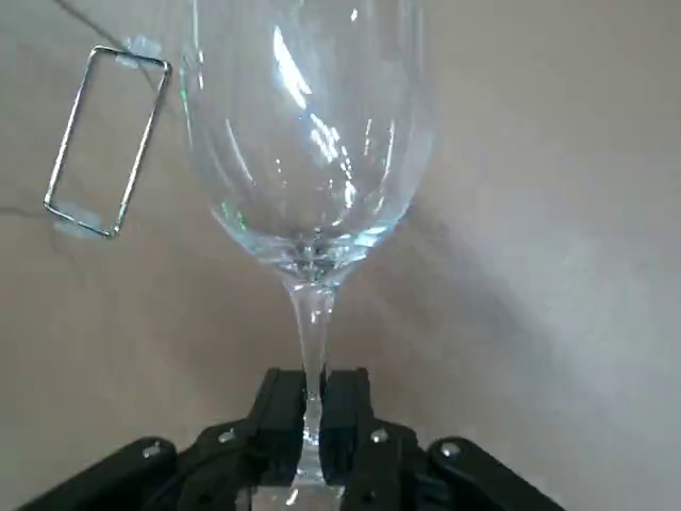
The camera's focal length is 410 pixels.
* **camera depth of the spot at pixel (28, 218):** 492 mm.
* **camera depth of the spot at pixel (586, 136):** 305 mm.
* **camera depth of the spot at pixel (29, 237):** 489 mm.
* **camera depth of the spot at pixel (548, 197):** 311 mm.
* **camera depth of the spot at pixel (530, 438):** 302 mm.
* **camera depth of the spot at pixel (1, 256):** 503 mm.
